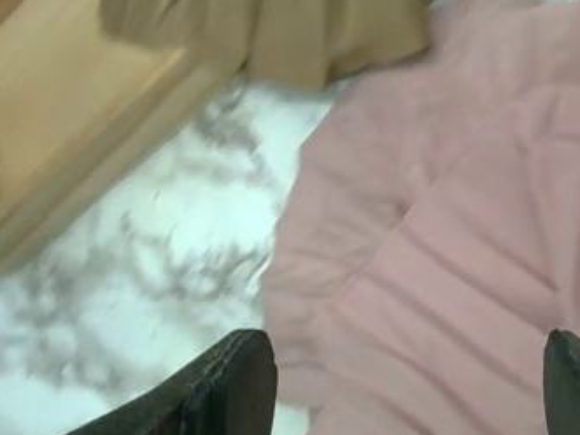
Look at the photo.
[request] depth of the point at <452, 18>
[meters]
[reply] 0.455 m.
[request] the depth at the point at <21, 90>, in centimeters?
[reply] 71.5 cm.
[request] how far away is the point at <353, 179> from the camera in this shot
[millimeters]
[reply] 467 mm.
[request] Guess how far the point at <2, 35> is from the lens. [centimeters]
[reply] 74.7 cm.
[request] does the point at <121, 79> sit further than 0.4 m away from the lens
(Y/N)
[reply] Y.
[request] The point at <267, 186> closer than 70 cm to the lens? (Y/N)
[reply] Y.
